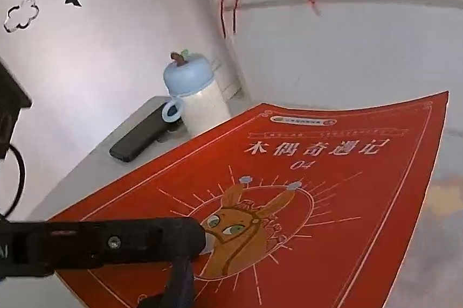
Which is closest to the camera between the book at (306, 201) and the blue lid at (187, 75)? The book is the nearer one.
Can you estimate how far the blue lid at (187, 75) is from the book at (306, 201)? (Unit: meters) Roughly 0.324 meters in a straight line.
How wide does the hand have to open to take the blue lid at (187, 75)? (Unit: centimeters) That'd be about 6.4 centimeters.
